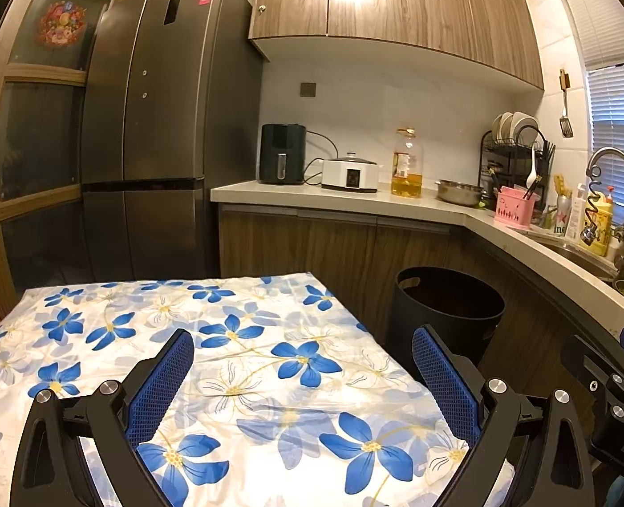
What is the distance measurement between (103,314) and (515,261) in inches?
37.48

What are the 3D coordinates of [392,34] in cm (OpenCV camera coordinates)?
(36.9, -97.8, 87.4)

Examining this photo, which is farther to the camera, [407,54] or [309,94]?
[309,94]

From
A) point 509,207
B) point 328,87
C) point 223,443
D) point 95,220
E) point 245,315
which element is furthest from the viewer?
point 328,87

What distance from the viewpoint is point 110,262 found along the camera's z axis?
1015 mm

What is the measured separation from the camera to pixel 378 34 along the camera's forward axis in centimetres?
88.3

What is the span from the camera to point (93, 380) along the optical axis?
0.23 metres

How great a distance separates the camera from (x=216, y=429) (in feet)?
0.75

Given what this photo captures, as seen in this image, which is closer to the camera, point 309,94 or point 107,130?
point 107,130

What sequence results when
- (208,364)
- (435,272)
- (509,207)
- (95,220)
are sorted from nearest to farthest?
(208,364) < (435,272) < (509,207) < (95,220)

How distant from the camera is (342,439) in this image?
9.45 inches

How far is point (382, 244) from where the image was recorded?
3.227ft

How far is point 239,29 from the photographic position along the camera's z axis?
0.87 meters

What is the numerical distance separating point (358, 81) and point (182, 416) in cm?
159.0

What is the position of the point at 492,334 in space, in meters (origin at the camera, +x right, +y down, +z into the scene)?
(0.314, 0.139, 0.381)

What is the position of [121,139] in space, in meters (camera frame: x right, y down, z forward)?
(-0.761, -0.465, 0.821)

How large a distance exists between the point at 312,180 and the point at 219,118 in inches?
24.00

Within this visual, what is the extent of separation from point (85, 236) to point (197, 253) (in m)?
0.71

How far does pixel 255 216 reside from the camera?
1006 millimetres

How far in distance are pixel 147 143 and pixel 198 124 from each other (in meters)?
0.23

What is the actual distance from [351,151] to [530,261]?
1.12 meters

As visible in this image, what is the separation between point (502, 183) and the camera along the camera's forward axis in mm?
1148

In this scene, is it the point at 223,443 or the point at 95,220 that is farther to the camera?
the point at 95,220
